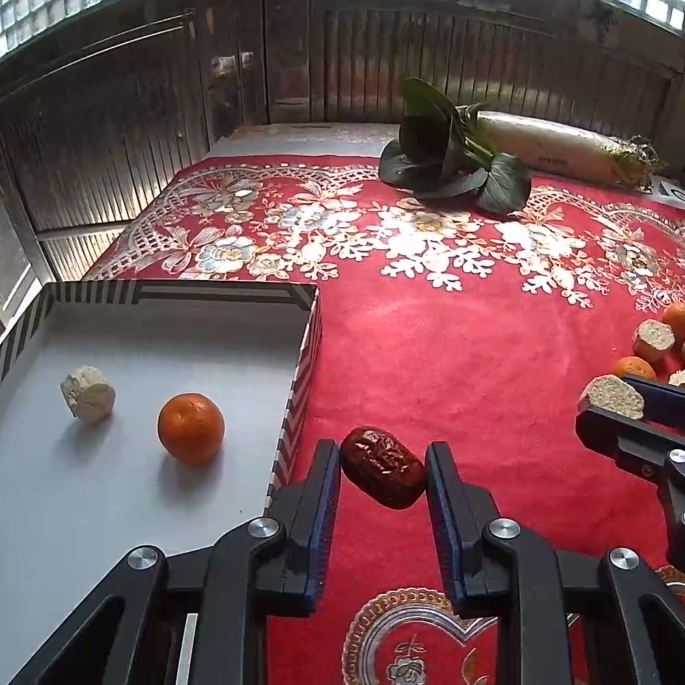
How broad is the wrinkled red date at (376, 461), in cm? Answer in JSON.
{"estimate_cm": 1.8}
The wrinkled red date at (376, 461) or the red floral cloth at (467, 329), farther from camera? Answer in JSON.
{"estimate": "red floral cloth"}
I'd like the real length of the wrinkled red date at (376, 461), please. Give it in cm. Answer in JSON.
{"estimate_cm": 2.7}
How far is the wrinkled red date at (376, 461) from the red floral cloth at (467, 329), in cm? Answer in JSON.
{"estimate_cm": 16.4}
